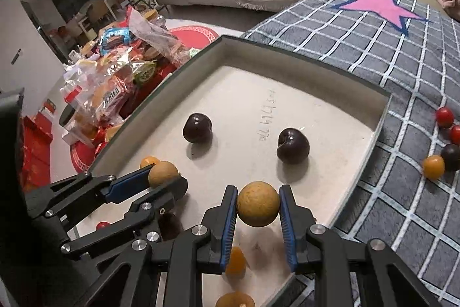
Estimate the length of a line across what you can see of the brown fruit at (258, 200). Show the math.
Physical size ≈ 2.6 cm
Edge pixels: (258, 181), (258, 227)
Size in pixels = 227 − 181 = 46 px
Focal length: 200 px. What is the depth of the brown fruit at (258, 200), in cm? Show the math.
Distance from the camera = focal length × physical size / size in pixels = 200 × 2.6 / 46 = 11.3 cm
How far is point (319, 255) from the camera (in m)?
0.07
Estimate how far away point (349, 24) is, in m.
0.26
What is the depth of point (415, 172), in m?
0.13
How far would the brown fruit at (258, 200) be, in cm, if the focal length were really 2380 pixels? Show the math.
Distance from the camera = focal length × physical size / size in pixels = 2380 × 2.6 / 46 = 134.5 cm
